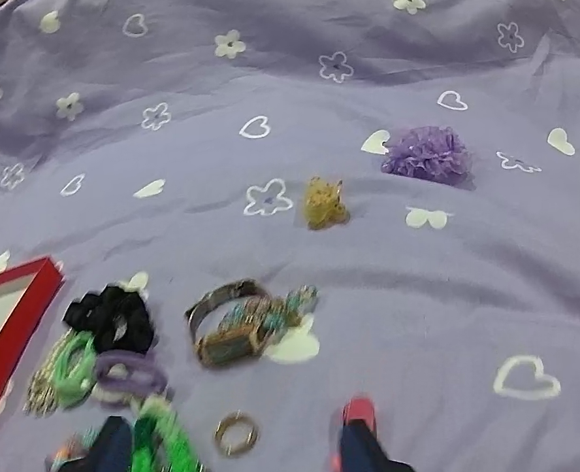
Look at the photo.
**Compare pixel x=186, y=165 with pixel x=48, y=400: which one is closer to the camera?
1. pixel x=48, y=400 2. pixel x=186, y=165**
1.

**Compare pixel x=271, y=157 with pixel x=218, y=411: which one is closer to the camera?
1. pixel x=218, y=411 2. pixel x=271, y=157**
1.

**Compare pixel x=368, y=355 with pixel x=339, y=421: which one is closer to the camera?
1. pixel x=368, y=355 2. pixel x=339, y=421**
2.

**Estimate how far from the lens pixel x=95, y=421 is.
1. 14.7 inches 2. 26.3 inches 3. 8.3 inches 4. 46.9 inches**
3.

